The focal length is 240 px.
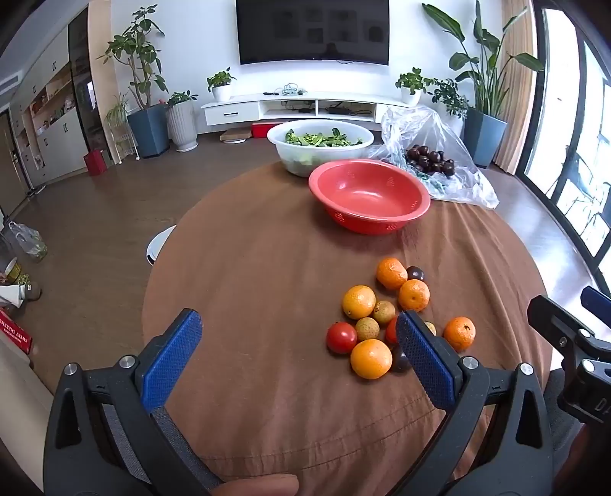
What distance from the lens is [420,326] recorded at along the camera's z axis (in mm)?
85

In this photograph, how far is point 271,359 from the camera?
8.62 inches

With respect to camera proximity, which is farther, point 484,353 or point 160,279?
point 160,279

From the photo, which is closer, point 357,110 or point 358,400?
point 358,400

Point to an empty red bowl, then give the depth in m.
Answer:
(369, 195), 0.430 m

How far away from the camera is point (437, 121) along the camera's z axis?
1.371 ft

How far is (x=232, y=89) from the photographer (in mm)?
1872

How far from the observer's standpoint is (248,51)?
1.578 m

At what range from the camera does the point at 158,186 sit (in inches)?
61.37

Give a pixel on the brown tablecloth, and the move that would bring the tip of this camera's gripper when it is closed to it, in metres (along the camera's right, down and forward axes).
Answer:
[267, 290], offset (-0.037, 0.022, 0.152)

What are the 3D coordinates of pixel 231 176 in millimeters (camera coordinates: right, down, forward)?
(-459, -464, 1536)

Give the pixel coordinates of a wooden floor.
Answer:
[96, 214]

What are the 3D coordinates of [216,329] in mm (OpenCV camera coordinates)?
(-93, 97, 243)

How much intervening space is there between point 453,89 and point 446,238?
2.062 m

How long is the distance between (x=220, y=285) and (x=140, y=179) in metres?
2.028

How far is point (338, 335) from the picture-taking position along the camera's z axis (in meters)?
0.210

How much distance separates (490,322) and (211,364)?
0.342 m

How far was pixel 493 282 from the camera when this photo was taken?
266 millimetres

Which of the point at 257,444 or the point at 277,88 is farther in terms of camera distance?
the point at 277,88

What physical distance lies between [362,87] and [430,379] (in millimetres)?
2384
